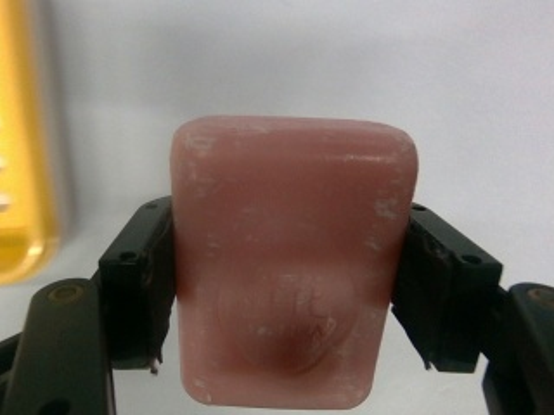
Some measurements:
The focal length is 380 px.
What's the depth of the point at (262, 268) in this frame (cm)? 7.3 cm
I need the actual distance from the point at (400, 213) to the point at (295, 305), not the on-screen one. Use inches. 1.1 in
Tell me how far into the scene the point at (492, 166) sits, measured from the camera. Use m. 0.211 m
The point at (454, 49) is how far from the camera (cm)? 19.3 cm
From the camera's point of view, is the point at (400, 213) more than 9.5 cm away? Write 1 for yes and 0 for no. 0
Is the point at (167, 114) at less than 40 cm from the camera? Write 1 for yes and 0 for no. 1
